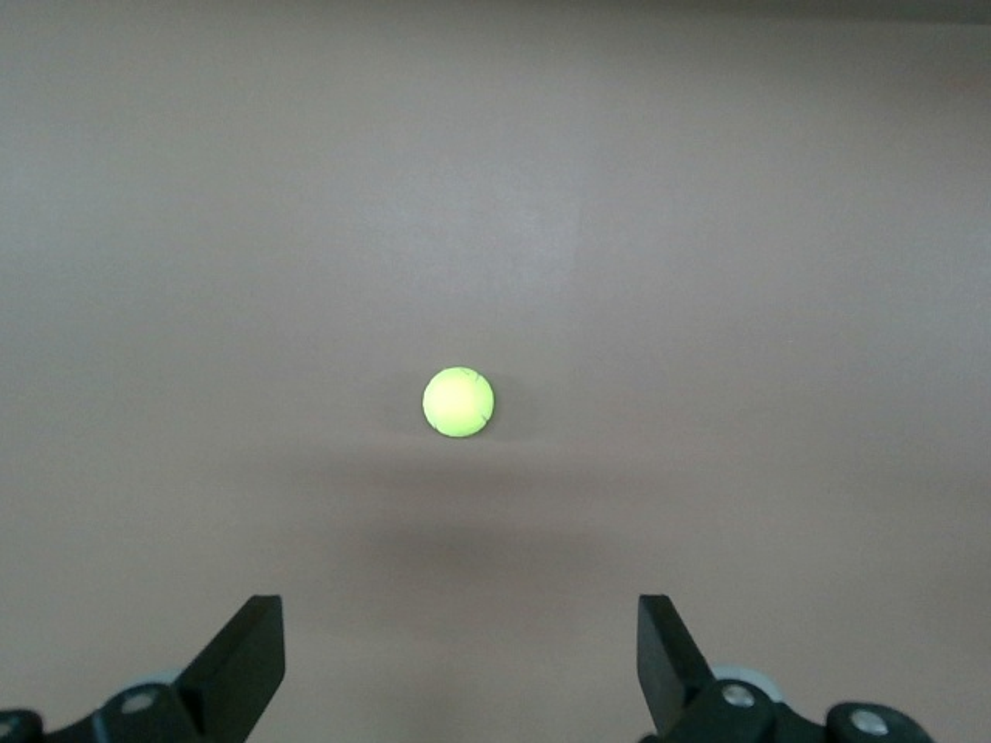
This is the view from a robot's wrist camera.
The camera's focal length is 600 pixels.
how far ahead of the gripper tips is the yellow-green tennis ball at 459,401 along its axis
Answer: 38.8 cm.
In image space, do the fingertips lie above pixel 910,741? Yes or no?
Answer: Yes.
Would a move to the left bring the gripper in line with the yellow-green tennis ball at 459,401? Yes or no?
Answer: Yes.
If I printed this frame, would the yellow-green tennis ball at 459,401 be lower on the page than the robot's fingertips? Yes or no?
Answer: No.
